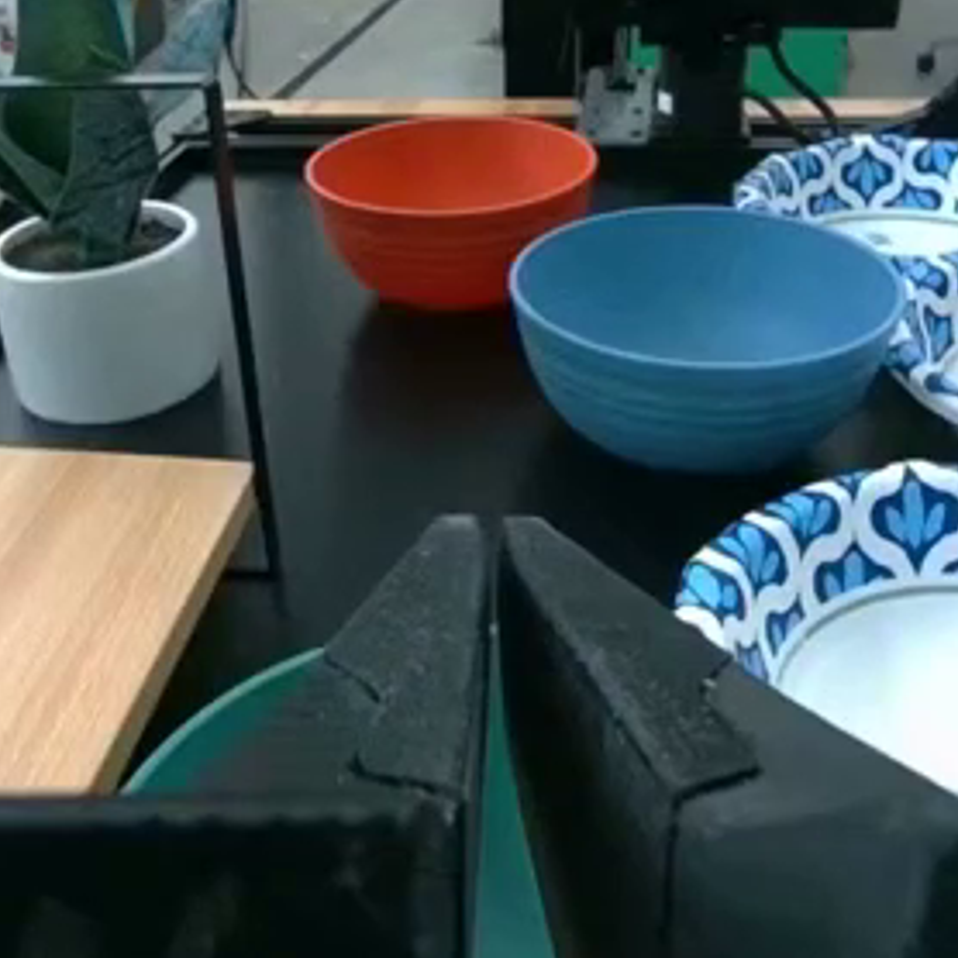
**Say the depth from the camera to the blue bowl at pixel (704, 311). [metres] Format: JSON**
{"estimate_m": 0.489}

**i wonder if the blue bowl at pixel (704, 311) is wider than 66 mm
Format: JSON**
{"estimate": true}

